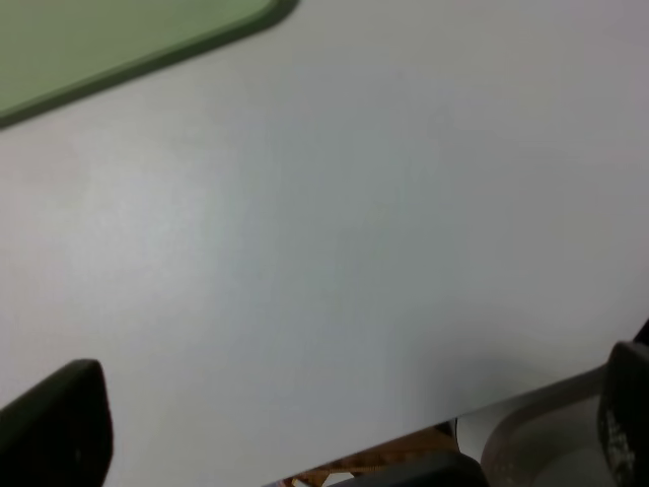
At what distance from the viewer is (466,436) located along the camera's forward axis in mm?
326

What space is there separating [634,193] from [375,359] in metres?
0.159

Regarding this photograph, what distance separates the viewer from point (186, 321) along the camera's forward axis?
1.096 feet

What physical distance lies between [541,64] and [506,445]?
19.7 centimetres

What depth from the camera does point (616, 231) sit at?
12.68 inches

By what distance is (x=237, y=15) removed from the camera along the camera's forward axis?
0.328 metres

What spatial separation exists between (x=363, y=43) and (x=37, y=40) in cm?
17.5

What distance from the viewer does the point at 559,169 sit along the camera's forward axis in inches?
12.73

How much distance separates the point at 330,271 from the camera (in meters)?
0.328

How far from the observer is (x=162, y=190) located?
337 millimetres

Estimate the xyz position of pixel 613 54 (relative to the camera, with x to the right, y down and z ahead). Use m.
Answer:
(0.148, -0.094, 0.318)

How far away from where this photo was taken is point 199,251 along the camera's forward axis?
1.095ft

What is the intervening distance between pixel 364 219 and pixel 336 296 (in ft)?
0.143

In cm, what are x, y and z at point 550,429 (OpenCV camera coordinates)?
(11.6, 9.7, 31.8)

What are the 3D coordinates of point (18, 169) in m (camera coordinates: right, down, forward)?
(-0.168, -0.038, 0.344)

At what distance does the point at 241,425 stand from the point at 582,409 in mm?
176

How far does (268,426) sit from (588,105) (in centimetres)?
23.7

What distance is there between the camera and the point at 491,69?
32.1 cm
